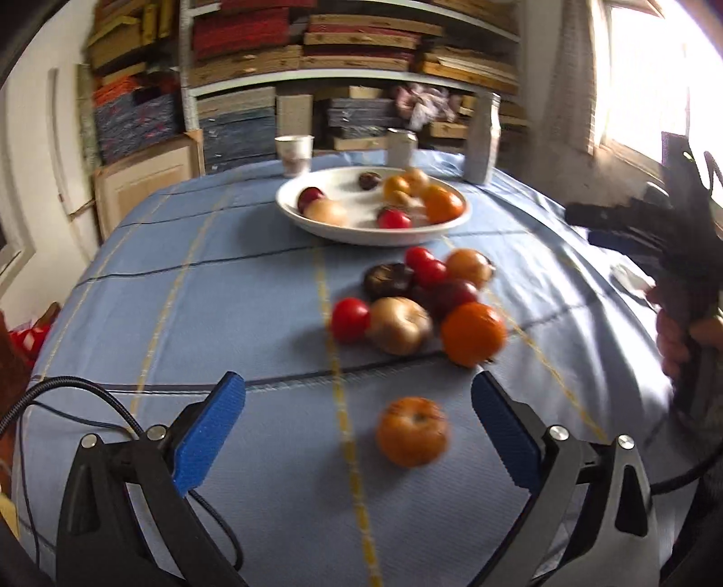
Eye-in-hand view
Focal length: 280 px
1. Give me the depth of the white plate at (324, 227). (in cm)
It's 26.7 centimeters away.
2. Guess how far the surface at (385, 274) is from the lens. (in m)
Somewhere near 0.235 meters.
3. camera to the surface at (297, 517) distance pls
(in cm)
Maybe 10.8 centimeters.
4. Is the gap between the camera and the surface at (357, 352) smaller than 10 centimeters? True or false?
False
